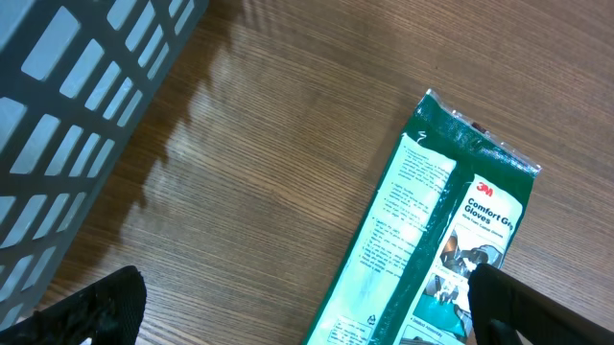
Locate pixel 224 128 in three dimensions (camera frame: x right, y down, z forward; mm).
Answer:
(-70, -37, 260)

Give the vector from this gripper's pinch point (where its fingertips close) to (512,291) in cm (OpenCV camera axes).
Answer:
(5.2, -0.4, -1.9)

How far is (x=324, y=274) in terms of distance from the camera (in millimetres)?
259

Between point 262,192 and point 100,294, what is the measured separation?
18.6 centimetres

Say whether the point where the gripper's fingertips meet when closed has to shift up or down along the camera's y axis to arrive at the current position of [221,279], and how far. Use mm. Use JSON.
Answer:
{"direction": "down", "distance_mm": 51}

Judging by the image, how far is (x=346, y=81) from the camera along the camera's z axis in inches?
11.00

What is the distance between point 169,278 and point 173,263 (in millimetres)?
12

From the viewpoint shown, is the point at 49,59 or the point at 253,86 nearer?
the point at 49,59

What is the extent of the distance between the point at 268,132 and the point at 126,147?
0.373ft

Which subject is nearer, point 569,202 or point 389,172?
point 389,172

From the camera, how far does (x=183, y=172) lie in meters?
0.25

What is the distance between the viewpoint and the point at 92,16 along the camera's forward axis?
0.404ft

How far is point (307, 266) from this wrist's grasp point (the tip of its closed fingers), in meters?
0.17

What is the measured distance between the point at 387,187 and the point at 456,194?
63mm

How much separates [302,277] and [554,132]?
0.931 feet

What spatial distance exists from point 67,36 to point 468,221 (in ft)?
0.95

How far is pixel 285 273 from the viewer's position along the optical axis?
0.26 m

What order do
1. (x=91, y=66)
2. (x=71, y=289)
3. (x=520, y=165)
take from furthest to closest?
1. (x=520, y=165)
2. (x=71, y=289)
3. (x=91, y=66)

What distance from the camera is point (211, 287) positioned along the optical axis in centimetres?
24.6

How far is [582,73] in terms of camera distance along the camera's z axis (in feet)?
1.04

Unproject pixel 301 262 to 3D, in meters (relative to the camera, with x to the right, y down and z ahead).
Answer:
(-0.005, 0.074, 0.258)

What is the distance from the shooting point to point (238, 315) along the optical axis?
247 millimetres

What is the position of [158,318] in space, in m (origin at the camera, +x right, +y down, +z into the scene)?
(-0.115, 0.113, 0.239)

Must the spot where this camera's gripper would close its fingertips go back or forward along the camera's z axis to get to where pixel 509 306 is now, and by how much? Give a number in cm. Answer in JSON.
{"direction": "back", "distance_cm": 2.0}

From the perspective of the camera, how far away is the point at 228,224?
9.94 inches

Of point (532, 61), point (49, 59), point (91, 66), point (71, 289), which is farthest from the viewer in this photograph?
point (532, 61)

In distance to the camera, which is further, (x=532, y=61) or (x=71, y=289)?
(x=532, y=61)
